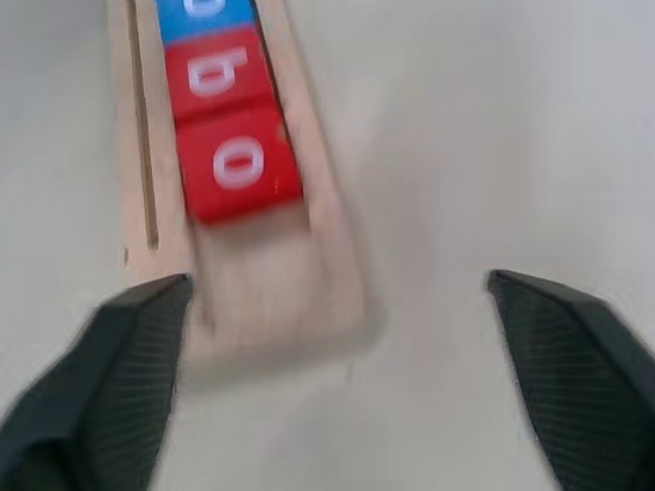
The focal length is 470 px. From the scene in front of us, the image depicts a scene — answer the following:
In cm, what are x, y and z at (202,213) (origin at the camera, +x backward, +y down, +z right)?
(-13.2, -0.9, -3.5)

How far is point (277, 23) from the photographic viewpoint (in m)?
0.158

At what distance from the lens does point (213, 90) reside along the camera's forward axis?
0.471 feet

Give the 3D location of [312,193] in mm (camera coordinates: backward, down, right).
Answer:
(-139, -15, -5)

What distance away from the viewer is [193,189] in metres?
0.134

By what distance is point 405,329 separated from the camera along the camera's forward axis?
130 mm

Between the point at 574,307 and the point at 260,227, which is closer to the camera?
the point at 574,307

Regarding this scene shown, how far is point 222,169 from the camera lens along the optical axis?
0.136m

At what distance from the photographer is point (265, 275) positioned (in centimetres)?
13.2

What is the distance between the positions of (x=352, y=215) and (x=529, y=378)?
0.071 meters

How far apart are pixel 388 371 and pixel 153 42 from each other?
0.128 meters

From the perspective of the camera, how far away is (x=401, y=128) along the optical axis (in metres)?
0.152

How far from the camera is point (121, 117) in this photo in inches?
5.76

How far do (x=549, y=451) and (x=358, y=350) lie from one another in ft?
0.190

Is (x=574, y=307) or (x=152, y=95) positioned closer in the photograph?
(x=574, y=307)

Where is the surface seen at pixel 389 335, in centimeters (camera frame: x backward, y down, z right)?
(-12.9, 2.5, 1.7)

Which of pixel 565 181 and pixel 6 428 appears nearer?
pixel 6 428

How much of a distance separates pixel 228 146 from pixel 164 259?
3.8cm

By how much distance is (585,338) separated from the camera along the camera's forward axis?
6.9 cm

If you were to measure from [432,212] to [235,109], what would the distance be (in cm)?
6.7

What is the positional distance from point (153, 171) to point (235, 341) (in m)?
0.056
